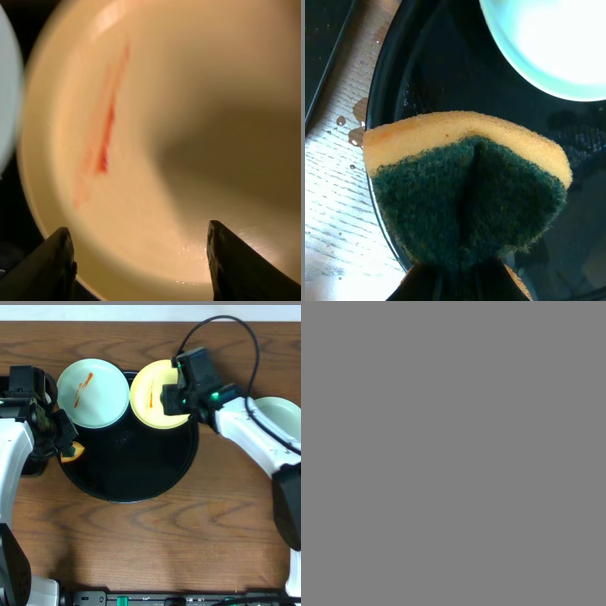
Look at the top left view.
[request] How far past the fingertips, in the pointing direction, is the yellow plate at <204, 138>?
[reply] 3.1 inches
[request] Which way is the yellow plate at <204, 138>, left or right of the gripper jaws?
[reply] right
